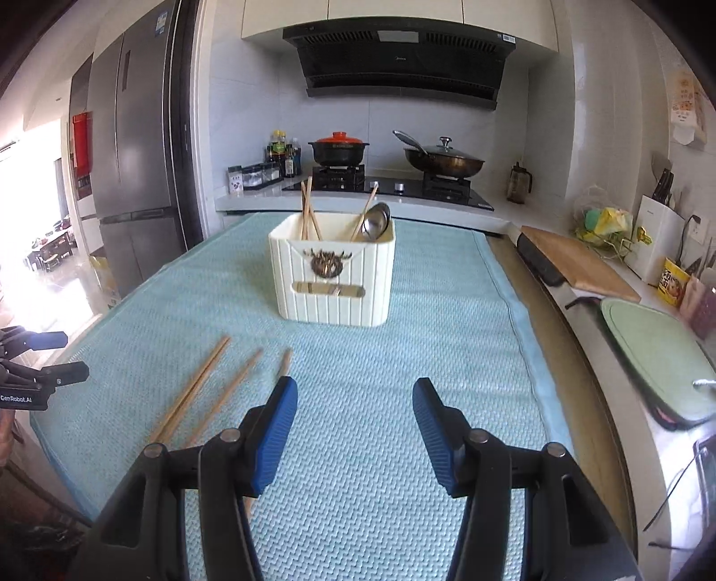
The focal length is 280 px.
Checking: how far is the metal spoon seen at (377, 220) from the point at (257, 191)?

around 0.770 m

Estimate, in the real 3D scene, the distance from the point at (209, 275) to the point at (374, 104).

around 1.141 m

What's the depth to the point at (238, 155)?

around 0.952 m

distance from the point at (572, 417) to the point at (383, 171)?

around 1.305 m

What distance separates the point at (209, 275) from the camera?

around 0.509 m

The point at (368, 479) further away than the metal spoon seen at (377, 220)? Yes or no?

no

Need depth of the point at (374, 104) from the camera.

around 1.057 m

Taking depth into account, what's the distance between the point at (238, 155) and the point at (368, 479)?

around 1.200 m

